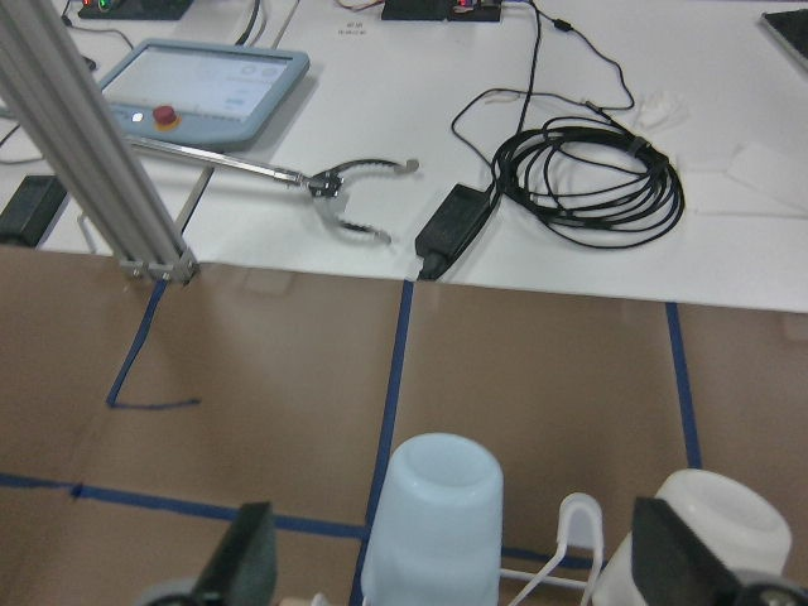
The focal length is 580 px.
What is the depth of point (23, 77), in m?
0.39
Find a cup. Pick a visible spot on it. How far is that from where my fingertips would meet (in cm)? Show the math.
Where the fingertips would meet: pixel (450, 518), depth ≈ 16.0 cm
Cup: pixel (436, 533), depth ≈ 28.4 cm
Forward = object depth - fingertip depth = 28.4 - 16.0 = 12.4 cm
Right of the fingertips ≈ 0.1 cm
Down from the fingertips ≈ 5.4 cm
Total distance = sqrt(forward^2 + right^2 + down^2) = sqrt(12.4^2 + 0.1^2 + 5.4^2) = 13.5 cm
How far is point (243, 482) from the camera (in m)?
0.45
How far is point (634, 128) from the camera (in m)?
0.77
